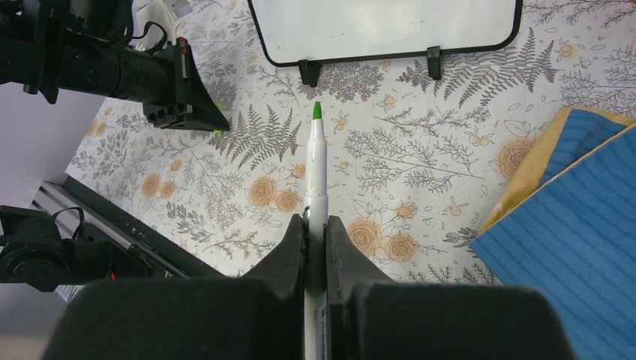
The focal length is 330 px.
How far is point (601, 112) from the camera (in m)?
0.283
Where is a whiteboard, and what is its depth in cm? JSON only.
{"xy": [319, 30], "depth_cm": 38.4}
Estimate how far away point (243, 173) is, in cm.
43.9
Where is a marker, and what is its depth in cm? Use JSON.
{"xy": [316, 200], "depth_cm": 12.4}
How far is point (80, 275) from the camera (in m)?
0.433
